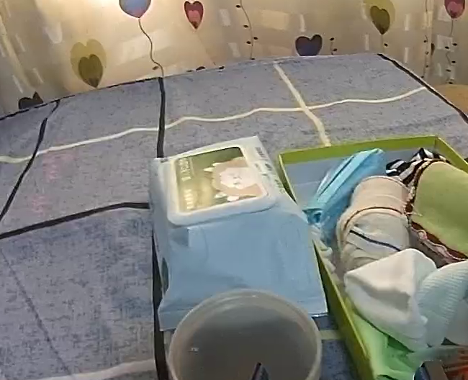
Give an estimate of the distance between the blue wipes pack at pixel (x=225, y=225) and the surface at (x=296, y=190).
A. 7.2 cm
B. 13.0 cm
B
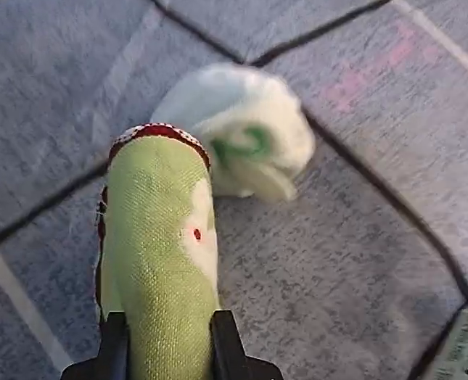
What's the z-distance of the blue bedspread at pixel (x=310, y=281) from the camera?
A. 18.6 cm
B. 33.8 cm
A
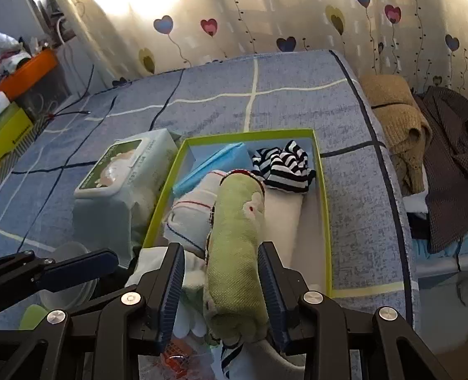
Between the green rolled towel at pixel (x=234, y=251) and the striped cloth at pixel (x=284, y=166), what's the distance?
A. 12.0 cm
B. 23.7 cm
A
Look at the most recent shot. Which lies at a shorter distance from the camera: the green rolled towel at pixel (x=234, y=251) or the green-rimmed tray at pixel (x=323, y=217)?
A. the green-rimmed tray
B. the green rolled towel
B
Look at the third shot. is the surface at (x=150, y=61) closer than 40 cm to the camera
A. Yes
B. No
B
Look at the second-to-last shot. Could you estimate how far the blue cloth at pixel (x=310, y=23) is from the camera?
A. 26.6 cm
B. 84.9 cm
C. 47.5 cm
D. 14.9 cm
A
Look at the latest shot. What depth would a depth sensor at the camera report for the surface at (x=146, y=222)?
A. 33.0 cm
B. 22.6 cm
B
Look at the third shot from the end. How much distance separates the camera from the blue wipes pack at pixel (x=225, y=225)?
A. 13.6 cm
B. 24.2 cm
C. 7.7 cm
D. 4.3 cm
B
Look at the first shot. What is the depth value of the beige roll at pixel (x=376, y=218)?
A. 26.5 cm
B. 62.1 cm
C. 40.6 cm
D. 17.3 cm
A
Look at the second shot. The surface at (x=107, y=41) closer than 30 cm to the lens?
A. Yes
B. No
A
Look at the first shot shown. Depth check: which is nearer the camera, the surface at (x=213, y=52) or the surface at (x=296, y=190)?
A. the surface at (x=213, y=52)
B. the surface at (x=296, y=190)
B
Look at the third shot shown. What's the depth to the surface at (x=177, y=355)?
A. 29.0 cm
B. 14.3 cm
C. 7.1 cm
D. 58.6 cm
B
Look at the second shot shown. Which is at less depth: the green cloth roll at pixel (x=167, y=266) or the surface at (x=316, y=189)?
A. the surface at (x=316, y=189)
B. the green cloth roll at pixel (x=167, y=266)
B
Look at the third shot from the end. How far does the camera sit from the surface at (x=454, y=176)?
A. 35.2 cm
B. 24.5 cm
B
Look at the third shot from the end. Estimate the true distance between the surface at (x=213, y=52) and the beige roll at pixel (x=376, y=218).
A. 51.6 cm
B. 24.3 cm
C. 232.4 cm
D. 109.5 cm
A
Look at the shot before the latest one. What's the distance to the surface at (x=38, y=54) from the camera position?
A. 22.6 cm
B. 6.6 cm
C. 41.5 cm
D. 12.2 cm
A
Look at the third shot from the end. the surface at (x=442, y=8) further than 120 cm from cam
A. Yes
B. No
B
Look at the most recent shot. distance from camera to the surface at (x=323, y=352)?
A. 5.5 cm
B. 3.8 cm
A
